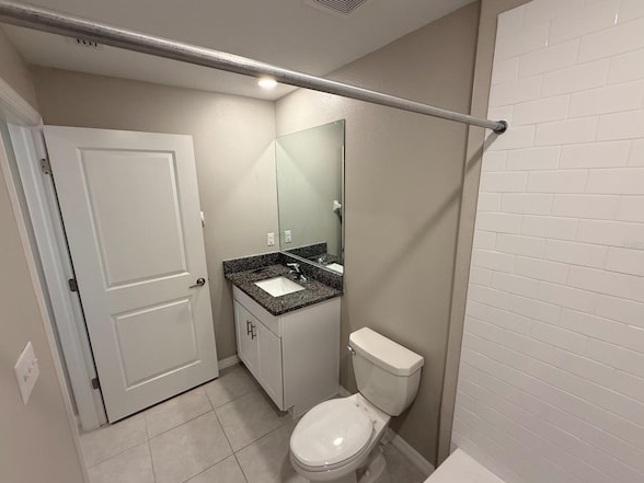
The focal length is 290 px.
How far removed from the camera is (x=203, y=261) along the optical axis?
2098 millimetres

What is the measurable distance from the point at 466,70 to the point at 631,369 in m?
1.16

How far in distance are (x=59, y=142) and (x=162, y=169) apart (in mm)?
506

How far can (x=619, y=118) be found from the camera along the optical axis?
2.79 feet

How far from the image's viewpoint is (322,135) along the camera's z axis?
76.8 inches

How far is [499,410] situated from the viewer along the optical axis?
1.20 meters

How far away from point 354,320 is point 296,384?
57 centimetres

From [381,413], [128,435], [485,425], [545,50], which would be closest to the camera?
[545,50]

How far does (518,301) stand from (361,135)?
1125mm

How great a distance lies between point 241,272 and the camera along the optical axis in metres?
2.40

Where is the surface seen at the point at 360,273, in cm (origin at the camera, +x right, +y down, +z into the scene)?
(24, 20, 184)

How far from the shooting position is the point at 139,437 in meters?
1.81

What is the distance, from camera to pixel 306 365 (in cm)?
192

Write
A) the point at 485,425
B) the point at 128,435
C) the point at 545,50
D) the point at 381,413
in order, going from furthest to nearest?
the point at 128,435
the point at 381,413
the point at 485,425
the point at 545,50

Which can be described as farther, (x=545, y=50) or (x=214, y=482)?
(x=214, y=482)

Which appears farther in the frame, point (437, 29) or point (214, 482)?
point (214, 482)

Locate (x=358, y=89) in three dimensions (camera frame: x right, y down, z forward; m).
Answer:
(0.09, -0.38, 0.73)

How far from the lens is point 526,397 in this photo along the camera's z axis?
112 centimetres

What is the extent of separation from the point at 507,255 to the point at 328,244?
1173 millimetres

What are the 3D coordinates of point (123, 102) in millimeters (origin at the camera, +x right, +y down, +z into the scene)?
(-1245, -867, 1788)

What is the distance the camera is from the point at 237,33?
4.31 feet

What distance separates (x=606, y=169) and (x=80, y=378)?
273 cm

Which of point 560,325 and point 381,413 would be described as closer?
point 560,325
